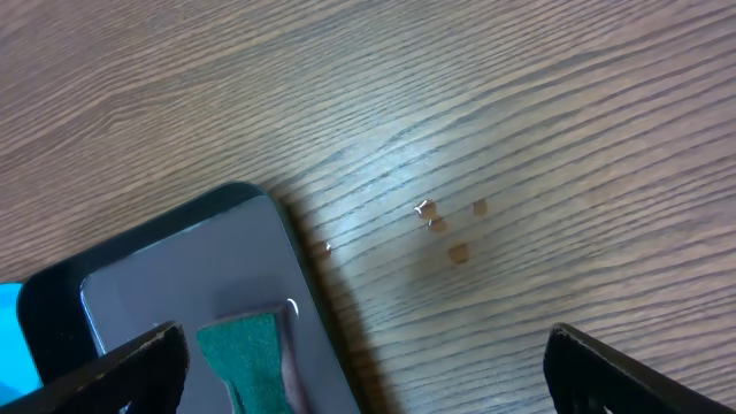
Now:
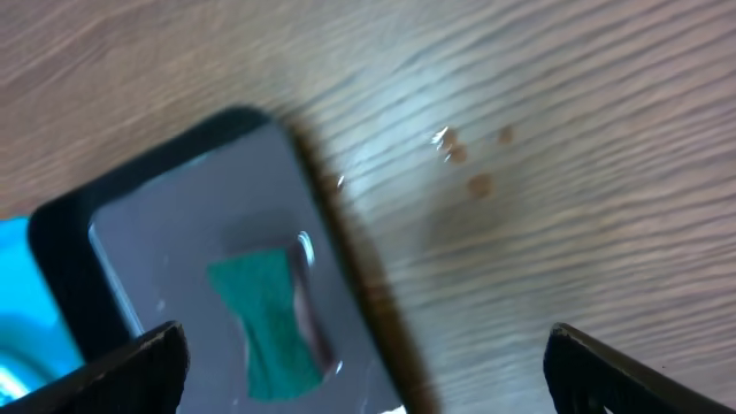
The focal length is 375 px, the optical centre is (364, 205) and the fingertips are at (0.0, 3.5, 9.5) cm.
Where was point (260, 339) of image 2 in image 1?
[247, 407]
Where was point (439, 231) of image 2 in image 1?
[422, 297]
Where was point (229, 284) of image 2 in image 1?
[217, 349]
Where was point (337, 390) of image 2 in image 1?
out of view
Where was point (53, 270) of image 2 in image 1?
[41, 335]
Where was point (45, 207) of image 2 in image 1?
[42, 271]
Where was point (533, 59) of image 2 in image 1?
[502, 140]
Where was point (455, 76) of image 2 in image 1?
[435, 154]
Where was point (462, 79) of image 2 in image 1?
[441, 157]
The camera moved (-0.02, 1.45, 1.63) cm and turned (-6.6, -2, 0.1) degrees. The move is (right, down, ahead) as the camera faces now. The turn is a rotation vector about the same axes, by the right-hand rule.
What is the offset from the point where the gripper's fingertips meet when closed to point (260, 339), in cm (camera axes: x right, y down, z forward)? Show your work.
In image 1: (247, 407)
Lens distortion: small, but the shift is too small to rely on once the turn is undone
Depth ~ 23.5 cm
Right of the camera = (x - centre x) * depth / focal length = (260 - 364) * 23.5 / 375 = -6.5 cm
Down from the camera = (y - centre y) * depth / focal length = (339 - 205) * 23.5 / 375 = 8.4 cm
Offset = (right, down, depth) - fingertips = (-6.5, 8.4, 23.5) - (0.0, 3.5, 9.5) = (-6.5, 4.9, 14.0) cm
Would closing now pinch that exact spot? no
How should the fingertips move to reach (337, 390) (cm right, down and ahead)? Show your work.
In image 1: out of view, so can't triangulate
Depth ~ 24.8 cm
Right of the camera = (x - centre x) * depth / focal length = (337 - 364) * 24.8 / 375 = -1.8 cm
Down from the camera = (y - centre y) * depth / focal length = (390 - 205) * 24.8 / 375 = 12.2 cm
Offset = (right, down, depth) - fingertips = (-1.8, 12.2, 24.8) - (0.0, 3.5, 9.5) = (-1.8, 8.7, 15.3) cm
Would closing now pinch that exact spot? no
